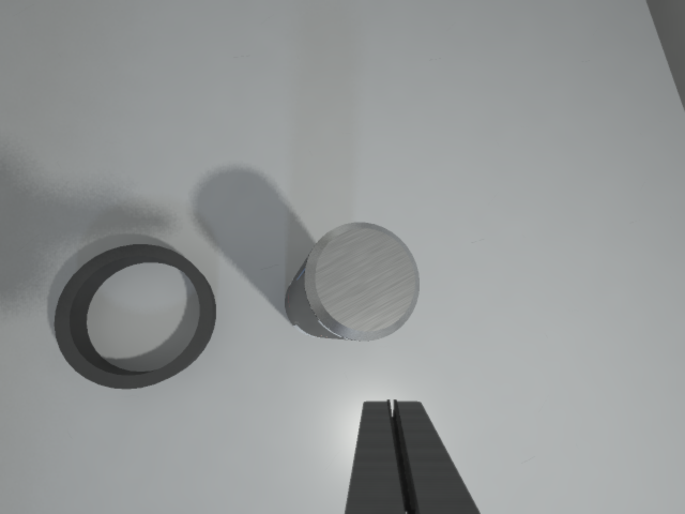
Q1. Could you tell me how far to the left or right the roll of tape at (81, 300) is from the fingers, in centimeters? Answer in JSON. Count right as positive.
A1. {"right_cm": -18.6}

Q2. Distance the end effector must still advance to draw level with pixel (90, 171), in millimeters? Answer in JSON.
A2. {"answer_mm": 190}

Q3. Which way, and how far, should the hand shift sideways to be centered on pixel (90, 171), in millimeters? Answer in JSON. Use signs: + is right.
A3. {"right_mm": -203}

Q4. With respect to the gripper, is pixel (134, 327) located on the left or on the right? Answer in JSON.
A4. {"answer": "left"}

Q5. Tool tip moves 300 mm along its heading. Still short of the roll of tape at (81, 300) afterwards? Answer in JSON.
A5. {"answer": false}

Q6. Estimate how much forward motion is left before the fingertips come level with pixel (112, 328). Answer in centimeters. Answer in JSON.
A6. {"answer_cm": 13.9}

